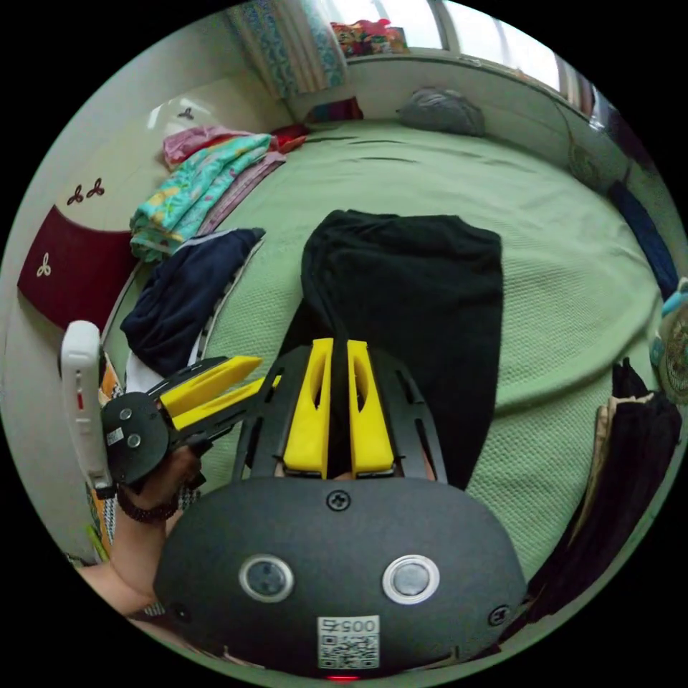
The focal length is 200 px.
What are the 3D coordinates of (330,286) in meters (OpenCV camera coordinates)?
(-0.019, -0.079, 0.243)

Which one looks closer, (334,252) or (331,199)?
(334,252)

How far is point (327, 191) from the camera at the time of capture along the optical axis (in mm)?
368

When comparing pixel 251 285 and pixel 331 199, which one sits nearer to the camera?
pixel 251 285

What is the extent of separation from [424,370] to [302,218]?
359 millimetres

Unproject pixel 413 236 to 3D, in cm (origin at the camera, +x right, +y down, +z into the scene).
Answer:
(9.3, -15.3, 24.0)

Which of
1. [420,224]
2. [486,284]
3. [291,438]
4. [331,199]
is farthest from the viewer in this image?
[331,199]

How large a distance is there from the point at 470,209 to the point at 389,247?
208 millimetres

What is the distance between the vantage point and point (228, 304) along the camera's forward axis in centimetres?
29.2

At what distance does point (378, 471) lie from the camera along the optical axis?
61 mm

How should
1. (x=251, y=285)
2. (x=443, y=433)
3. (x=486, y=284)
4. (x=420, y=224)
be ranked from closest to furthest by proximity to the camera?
(x=443, y=433), (x=486, y=284), (x=420, y=224), (x=251, y=285)

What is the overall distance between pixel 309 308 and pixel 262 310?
82mm

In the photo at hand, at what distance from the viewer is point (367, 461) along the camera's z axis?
6.1 centimetres

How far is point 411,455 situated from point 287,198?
54.9 centimetres

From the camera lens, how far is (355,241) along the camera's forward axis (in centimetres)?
25.3

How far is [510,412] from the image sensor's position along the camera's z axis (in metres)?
0.164

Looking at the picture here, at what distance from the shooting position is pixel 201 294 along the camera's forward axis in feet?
0.877

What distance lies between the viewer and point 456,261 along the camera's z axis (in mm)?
219

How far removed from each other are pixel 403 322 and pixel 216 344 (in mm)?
273

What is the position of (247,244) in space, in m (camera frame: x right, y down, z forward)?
(-0.173, -0.184, 0.300)

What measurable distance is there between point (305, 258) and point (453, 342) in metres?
0.217

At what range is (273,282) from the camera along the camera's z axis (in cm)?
28.3

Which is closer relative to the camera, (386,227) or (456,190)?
(386,227)
